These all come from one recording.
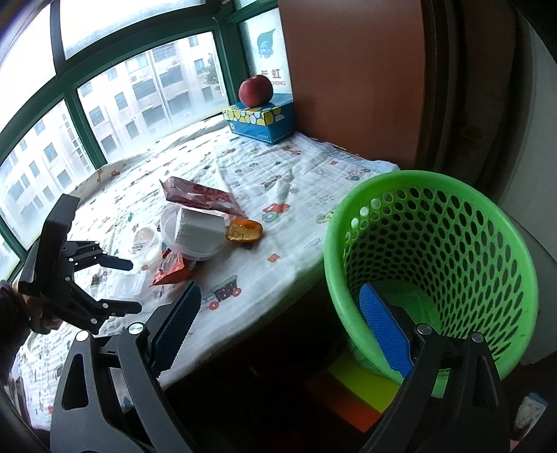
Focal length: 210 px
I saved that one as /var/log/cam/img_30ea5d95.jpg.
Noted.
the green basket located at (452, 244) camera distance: 256 mm
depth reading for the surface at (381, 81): 249 mm
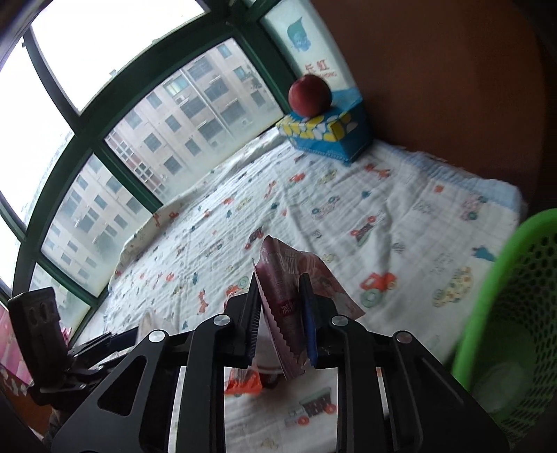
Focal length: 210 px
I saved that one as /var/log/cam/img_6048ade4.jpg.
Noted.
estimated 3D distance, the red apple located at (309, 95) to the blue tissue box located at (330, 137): 97 mm
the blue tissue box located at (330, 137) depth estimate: 335 mm
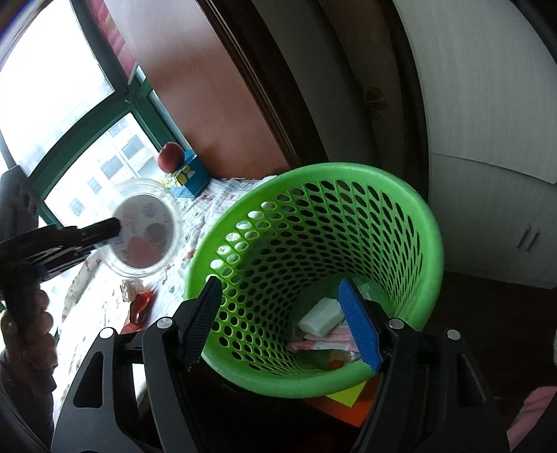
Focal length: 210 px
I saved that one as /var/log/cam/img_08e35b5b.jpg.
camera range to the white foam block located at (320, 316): 300 mm
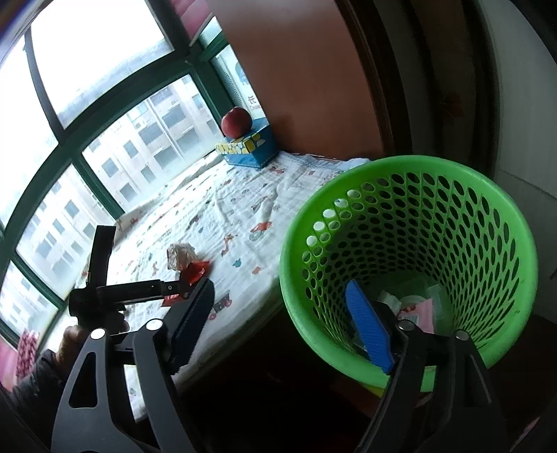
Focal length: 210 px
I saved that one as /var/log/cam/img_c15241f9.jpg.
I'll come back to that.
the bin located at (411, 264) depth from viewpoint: 344 mm
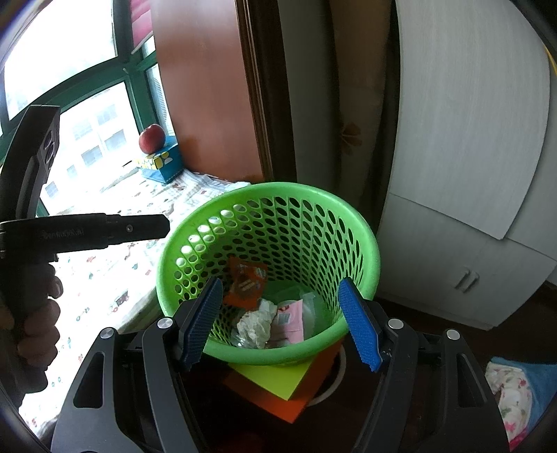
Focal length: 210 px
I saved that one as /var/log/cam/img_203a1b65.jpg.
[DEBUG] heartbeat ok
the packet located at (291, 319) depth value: 325 mm
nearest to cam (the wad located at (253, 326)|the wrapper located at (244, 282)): The wad
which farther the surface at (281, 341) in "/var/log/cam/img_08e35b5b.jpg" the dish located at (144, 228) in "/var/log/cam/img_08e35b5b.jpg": The surface at (281, 341) in "/var/log/cam/img_08e35b5b.jpg"
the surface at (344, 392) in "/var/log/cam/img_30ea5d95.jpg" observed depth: 312 mm
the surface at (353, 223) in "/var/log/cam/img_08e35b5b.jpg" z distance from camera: 307 mm
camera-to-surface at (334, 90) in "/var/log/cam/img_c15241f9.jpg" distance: 287 mm
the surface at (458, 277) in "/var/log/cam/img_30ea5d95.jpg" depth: 251 mm
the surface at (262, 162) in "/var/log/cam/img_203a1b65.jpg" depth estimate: 382 mm
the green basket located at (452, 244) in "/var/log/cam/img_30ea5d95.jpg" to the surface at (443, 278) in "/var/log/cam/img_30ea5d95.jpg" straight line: 74 mm
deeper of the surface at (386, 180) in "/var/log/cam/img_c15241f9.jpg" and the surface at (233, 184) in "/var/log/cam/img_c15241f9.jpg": The surface at (233, 184) in "/var/log/cam/img_c15241f9.jpg"
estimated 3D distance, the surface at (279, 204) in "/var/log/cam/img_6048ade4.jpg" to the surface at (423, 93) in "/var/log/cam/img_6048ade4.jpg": 311 mm
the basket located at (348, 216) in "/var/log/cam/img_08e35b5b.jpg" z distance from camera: 303 mm
